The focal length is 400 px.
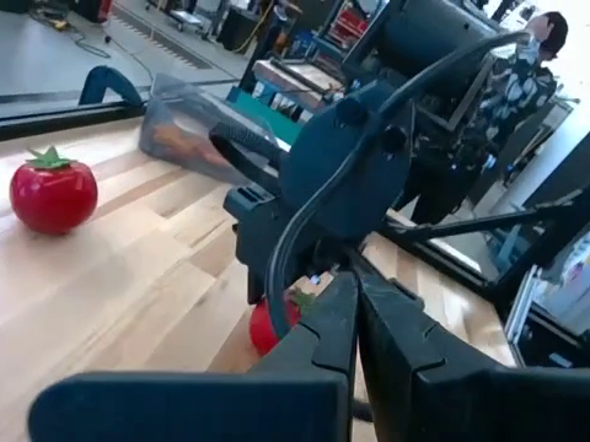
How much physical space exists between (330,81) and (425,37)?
191.3 cm

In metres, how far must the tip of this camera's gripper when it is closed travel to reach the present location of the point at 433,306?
0.568

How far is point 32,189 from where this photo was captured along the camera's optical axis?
33.8 cm

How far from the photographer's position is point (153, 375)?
1.41 inches

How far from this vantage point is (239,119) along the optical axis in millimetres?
805

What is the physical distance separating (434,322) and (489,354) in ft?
2.002

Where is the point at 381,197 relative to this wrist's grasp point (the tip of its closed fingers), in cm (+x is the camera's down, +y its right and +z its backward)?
(-3.2, 2.6, -9.1)

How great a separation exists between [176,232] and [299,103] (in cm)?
140.8

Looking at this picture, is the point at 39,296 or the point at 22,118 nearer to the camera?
the point at 39,296

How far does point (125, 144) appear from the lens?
572 mm

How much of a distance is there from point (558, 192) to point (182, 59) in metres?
3.946

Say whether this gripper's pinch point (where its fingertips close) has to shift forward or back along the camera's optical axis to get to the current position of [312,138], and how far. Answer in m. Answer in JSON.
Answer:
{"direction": "forward", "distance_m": 0.091}

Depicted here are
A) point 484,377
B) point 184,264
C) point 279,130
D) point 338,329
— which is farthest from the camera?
point 279,130

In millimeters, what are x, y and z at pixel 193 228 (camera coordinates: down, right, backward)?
(10, -120, -485)

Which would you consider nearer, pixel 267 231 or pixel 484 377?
pixel 484 377

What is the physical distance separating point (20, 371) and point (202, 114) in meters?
0.586

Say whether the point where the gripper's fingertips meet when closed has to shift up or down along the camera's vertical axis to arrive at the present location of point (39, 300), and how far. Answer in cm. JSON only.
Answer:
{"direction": "down", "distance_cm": 4.0}

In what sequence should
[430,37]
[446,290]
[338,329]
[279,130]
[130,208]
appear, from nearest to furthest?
1. [338,329]
2. [430,37]
3. [130,208]
4. [446,290]
5. [279,130]

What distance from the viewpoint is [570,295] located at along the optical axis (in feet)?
9.379

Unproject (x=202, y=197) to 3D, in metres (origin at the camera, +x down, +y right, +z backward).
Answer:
(-0.033, -0.126, -0.557)

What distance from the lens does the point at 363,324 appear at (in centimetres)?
8.7

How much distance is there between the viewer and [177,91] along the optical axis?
687 mm

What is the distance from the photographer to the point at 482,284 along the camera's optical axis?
757 mm

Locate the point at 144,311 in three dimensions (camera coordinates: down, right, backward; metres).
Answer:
(0.078, -0.129, -0.352)

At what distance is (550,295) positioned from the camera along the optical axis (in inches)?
121.06

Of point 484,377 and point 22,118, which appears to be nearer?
point 484,377

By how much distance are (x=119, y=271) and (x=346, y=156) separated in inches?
10.59
